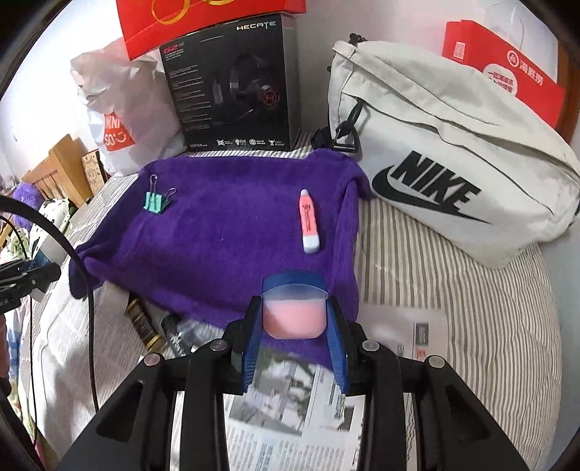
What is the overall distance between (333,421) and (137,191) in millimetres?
388

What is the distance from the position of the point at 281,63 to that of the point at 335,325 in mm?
319

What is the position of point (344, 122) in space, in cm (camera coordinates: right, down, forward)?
(5.3, -13.4, 20.9)

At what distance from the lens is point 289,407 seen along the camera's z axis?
0.14 metres

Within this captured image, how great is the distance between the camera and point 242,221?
9.98 inches

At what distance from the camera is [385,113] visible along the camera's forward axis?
0.19 meters

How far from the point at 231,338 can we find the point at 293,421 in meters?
0.12

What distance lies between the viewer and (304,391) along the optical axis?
0.492 ft

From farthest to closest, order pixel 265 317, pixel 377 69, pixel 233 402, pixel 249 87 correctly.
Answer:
1. pixel 249 87
2. pixel 377 69
3. pixel 233 402
4. pixel 265 317

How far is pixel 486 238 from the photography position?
0.17 m

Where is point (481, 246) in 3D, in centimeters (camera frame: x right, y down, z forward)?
(21.1, 0.0, 18.7)

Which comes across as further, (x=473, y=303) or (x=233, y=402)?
(x=473, y=303)

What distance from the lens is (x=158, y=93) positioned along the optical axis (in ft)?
0.88

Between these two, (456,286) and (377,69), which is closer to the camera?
(377,69)

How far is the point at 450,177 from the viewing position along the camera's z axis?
170 mm

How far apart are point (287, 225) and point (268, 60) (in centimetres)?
23.6

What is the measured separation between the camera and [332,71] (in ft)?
0.65

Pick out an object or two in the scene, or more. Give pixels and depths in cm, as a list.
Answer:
- pink marker-like tube (309,225): 22.9 cm
- grey Nike bag (453,156): 16.2 cm
- teal binder clip (155,201): 27.1 cm
- blue lid (294,279): 11.7 cm
